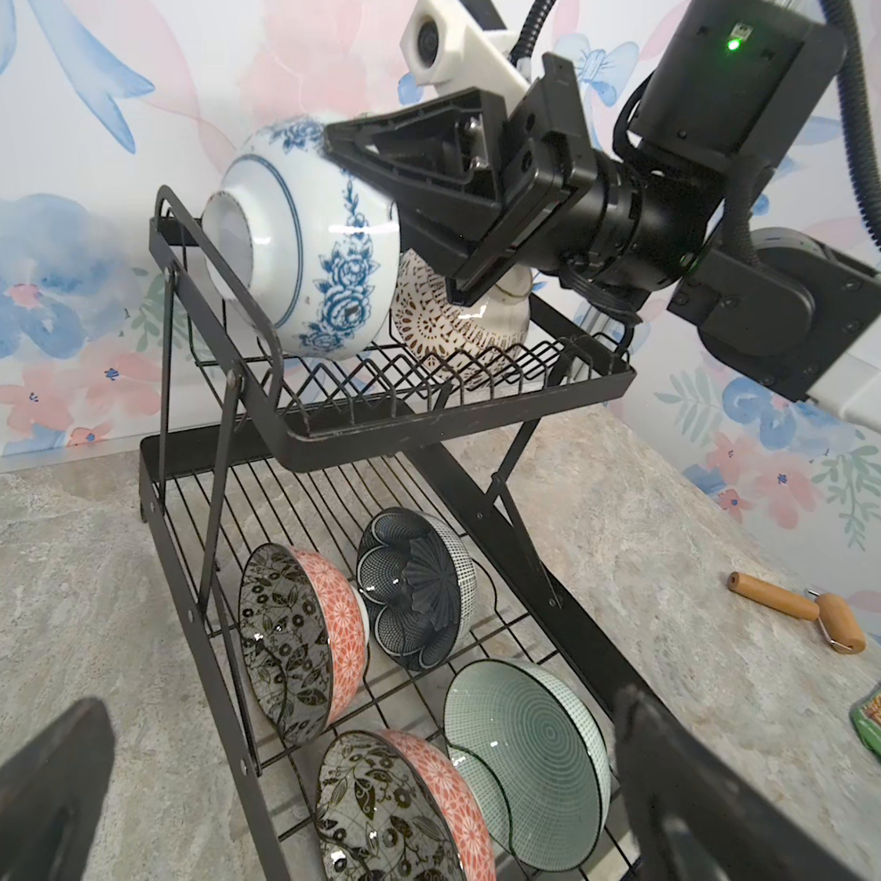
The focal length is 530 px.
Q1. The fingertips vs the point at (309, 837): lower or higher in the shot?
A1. In the shot, the fingertips appear higher than the point at (309, 837).

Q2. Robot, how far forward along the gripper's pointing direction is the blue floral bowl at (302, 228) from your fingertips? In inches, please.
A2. 6.8 in or so.

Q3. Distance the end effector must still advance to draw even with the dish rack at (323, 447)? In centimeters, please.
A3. Around 12.6 cm forward.

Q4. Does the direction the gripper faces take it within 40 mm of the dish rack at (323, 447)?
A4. Yes.

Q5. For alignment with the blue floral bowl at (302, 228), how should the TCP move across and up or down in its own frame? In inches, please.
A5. You'd move 1.1 in left and 2.1 in up.

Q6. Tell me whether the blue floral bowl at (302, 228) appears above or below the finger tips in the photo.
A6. The blue floral bowl at (302, 228) appears above the finger tips in the photo.

